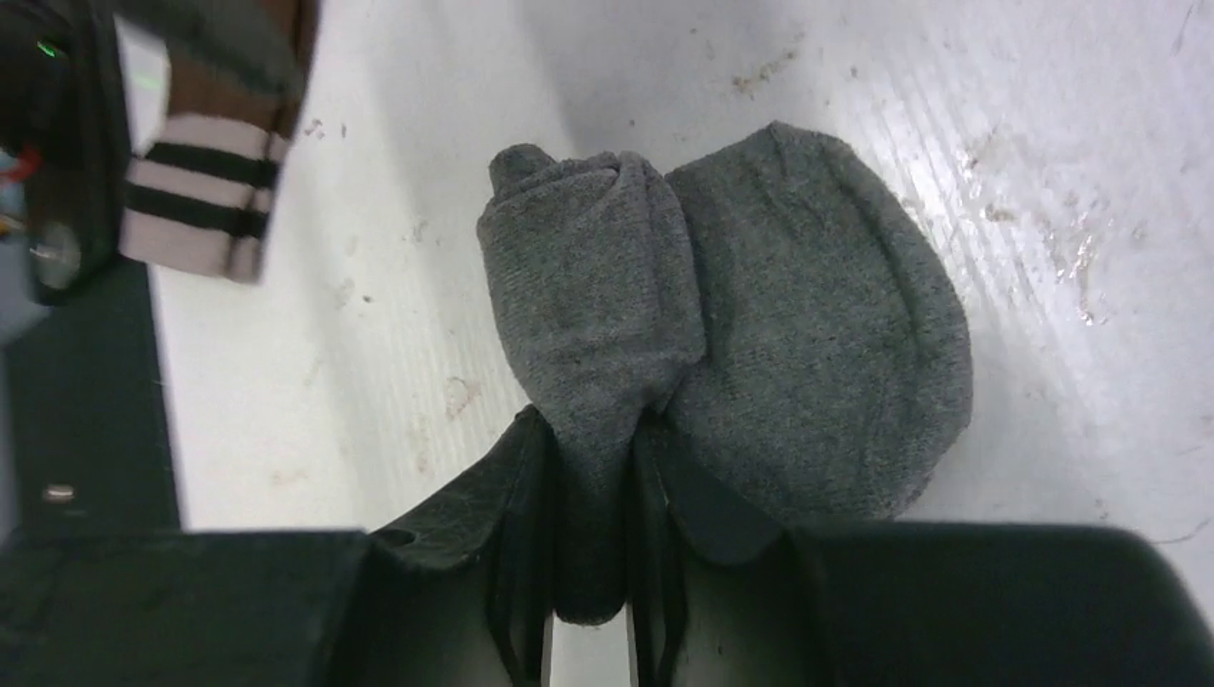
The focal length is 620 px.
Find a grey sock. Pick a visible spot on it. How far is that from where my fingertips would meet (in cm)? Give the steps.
Where the fingertips would meet: at (589, 419), depth ≈ 14.9 cm
Grey sock: at (579, 229), depth ≈ 12.1 cm
Ahead = object depth - fingertip depth = 12.1 - 14.9 = -2.8 cm
Right of the fingertips ≈ -0.2 cm
Down from the fingertips ≈ -4.0 cm
Straight-line distance = √(ahead² + right² + down²) = √((-2.8)² + (-0.2)² + (-4.0)²) = 4.9 cm
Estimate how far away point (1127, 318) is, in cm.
11.3
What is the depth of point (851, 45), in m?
0.137
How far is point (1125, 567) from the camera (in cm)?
3.3
